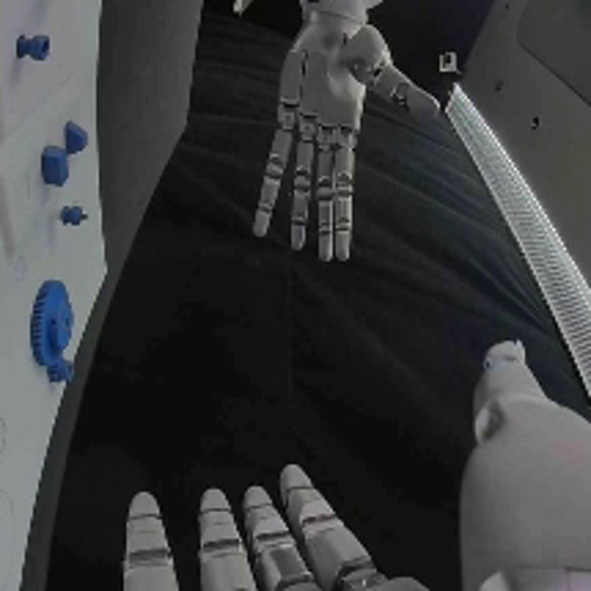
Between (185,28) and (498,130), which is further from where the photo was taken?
(498,130)

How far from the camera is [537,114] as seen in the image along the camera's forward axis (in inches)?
67.22

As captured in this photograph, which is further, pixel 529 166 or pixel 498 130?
pixel 498 130

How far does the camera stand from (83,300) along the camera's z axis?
1.311ft

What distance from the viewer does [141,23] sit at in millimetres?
404

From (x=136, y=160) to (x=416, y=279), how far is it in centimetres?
85.2

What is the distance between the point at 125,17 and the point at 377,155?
1337 millimetres

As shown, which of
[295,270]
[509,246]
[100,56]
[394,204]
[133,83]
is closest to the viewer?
[100,56]

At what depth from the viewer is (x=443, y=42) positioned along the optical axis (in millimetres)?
2333

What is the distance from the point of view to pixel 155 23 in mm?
448

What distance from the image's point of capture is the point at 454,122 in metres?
2.366

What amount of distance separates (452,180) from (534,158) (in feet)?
1.751

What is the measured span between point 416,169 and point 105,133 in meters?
1.489

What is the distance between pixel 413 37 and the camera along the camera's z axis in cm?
232.2

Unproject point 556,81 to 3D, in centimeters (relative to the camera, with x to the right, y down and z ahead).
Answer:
(134.1, -101.7, 157.5)

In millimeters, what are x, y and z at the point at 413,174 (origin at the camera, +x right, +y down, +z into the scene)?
(510, -446, 1572)

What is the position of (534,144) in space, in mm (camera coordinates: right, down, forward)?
(1276, -733, 1715)

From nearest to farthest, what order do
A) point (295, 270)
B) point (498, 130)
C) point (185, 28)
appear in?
1. point (185, 28)
2. point (295, 270)
3. point (498, 130)

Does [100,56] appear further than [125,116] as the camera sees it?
No

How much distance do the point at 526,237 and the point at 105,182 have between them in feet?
5.917

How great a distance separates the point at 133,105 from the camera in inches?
18.11

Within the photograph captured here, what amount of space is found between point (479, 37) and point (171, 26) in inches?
103.19

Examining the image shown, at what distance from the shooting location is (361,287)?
1.001 meters
